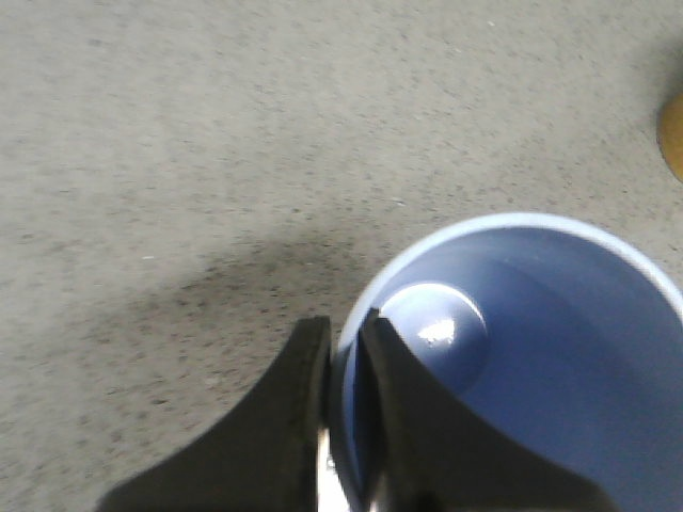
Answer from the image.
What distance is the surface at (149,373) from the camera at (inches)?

10.6 in

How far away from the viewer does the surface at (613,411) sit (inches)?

5.6 in

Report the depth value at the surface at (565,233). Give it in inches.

5.0 in

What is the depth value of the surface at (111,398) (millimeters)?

263 mm

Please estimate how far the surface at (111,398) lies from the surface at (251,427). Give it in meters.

0.221 m

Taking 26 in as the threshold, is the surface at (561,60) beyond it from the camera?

No

